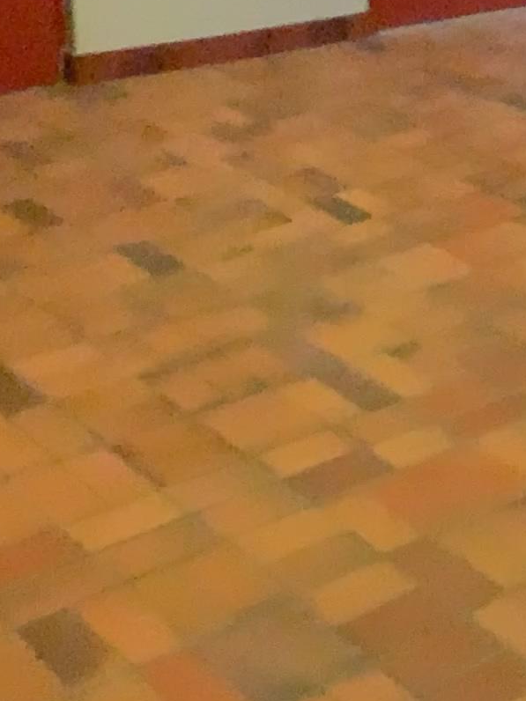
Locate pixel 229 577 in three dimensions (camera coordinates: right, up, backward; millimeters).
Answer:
(-58, -385, -2394)

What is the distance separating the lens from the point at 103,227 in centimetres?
374

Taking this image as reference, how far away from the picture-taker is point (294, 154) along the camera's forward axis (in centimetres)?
430

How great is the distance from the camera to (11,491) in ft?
8.62

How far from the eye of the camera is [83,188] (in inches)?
157

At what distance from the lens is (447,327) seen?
10.8 ft

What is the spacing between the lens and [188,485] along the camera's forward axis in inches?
104

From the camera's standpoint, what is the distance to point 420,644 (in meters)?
2.24

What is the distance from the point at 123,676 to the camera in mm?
2163

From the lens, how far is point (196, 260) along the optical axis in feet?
11.7
